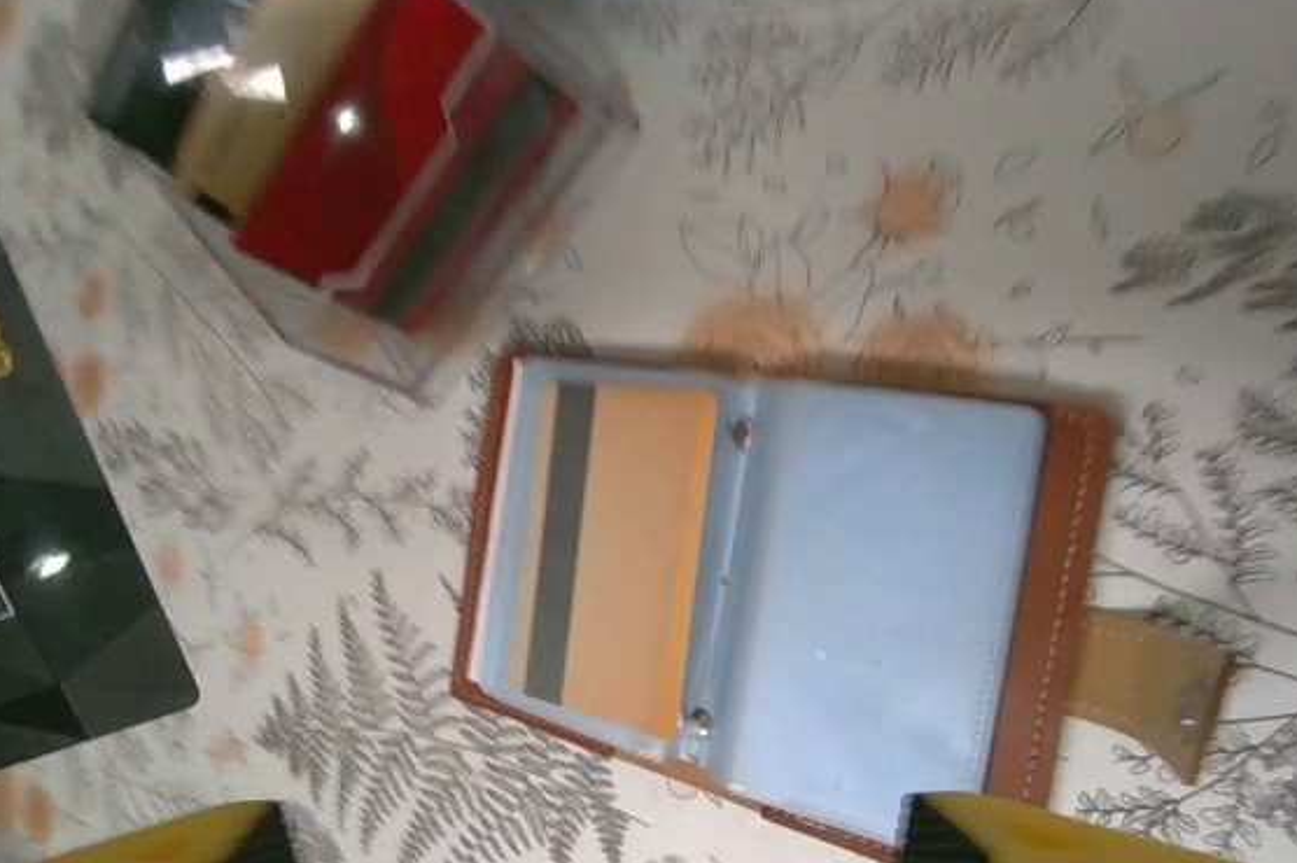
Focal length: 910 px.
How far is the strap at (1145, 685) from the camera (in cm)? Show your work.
True size: about 2.2 cm
Endpoints: (1126, 733), (1170, 627)
Apparent size = sqrt((1170 - 1126)^2 + (733 - 627)^2) = 115 px
Depth = focal length * true size / apparent size = 910 * 2.2 / 115 = 17.4 cm
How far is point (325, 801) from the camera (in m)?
0.31
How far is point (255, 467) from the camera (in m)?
0.34
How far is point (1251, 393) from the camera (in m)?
0.17
